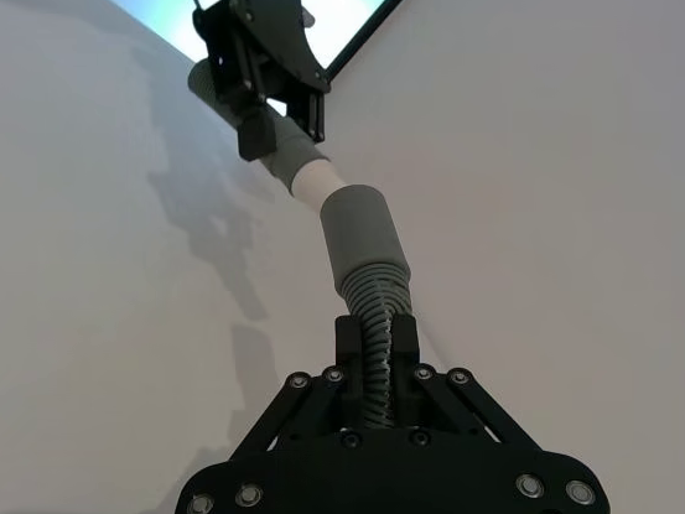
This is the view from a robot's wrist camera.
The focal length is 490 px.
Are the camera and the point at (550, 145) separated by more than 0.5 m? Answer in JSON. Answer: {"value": true}
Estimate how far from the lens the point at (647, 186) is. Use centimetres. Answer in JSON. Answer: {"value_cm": 54}
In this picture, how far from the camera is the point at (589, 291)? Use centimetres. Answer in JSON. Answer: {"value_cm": 53}
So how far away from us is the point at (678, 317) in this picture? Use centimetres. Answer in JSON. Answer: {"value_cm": 46}
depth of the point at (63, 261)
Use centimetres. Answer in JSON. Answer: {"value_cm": 26}
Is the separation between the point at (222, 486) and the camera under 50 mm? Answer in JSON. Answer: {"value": false}
